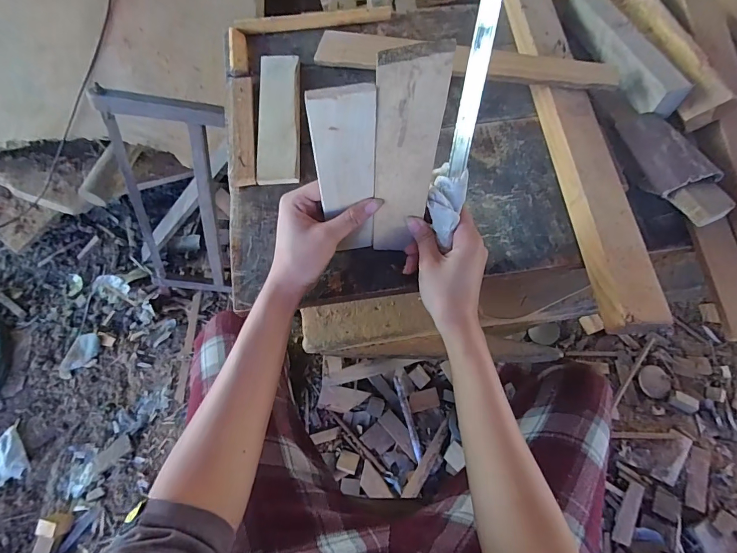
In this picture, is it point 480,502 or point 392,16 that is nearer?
point 480,502

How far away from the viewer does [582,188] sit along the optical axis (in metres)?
0.414

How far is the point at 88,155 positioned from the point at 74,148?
41 millimetres

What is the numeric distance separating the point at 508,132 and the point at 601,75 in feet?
0.370

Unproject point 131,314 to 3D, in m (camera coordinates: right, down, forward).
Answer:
(-0.676, 0.108, 1.117)

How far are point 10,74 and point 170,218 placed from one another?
1.865 feet

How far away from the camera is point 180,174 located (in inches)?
45.55

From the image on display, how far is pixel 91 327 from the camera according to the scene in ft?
3.644

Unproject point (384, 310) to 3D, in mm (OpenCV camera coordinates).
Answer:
(21, 44, 505)

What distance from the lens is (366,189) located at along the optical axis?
1.140 feet

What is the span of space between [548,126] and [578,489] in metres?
0.431

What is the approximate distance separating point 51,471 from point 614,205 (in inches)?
51.80

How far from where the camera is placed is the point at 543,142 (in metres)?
0.481

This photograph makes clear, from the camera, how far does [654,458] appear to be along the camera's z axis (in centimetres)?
97.4

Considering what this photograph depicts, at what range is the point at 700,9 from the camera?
0.505 meters

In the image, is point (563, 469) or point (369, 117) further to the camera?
point (563, 469)

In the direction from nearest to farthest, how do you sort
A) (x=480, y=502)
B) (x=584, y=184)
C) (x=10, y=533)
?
(x=480, y=502), (x=584, y=184), (x=10, y=533)

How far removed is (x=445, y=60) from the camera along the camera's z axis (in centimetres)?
24.8

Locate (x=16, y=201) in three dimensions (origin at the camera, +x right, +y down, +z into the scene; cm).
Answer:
(-109.5, -23.2, 121.8)

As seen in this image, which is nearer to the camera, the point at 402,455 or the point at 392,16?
the point at 392,16

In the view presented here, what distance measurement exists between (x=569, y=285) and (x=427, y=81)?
1.171ft

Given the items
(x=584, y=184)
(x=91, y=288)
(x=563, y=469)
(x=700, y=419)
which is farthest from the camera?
(x=91, y=288)

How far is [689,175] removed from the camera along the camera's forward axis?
404 mm
